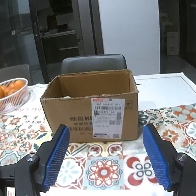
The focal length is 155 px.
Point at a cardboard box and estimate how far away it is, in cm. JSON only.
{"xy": [90, 107], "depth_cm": 34.7}
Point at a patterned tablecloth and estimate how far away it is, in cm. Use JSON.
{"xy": [108, 174], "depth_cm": 31.0}
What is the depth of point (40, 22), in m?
3.461
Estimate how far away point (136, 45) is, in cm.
151.3
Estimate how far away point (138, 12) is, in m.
1.365
